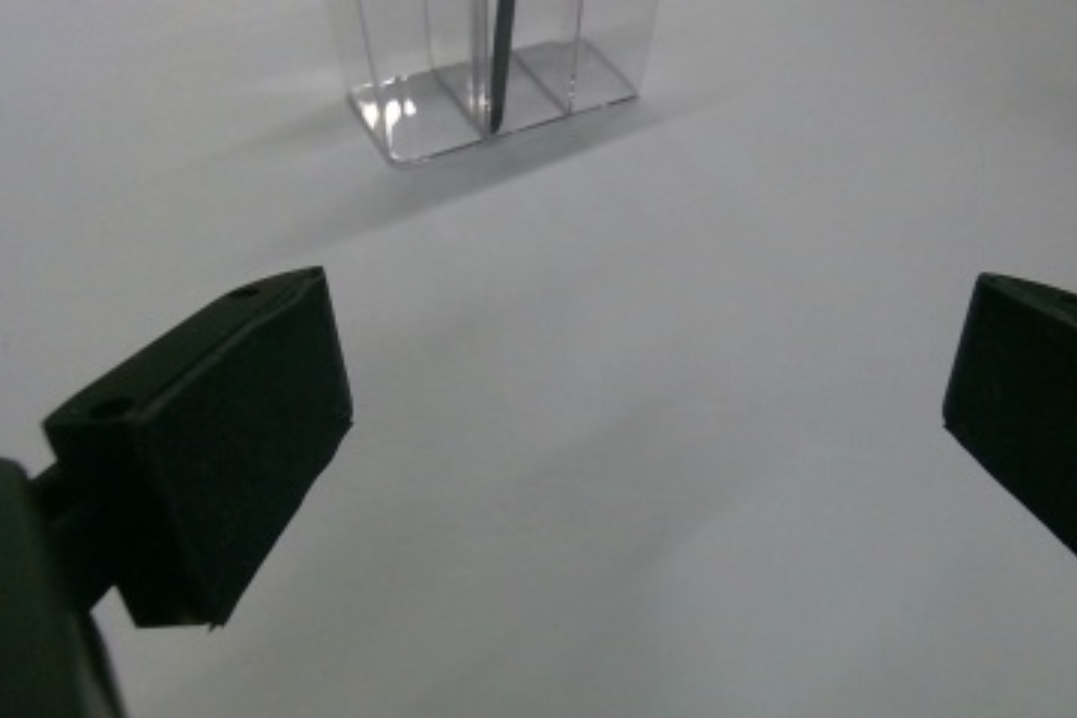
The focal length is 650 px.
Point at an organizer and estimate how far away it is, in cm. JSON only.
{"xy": [471, 70], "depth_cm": 24.9}
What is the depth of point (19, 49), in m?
0.279
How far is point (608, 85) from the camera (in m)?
0.298
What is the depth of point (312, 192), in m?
0.254
